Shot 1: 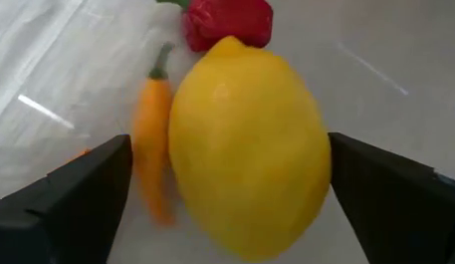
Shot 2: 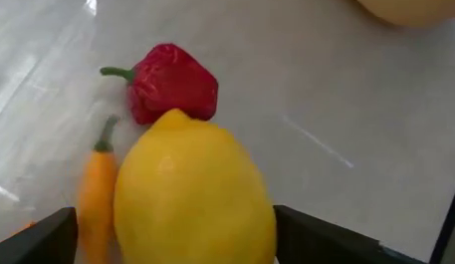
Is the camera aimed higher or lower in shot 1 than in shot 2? Lower
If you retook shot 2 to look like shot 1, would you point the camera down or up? Down
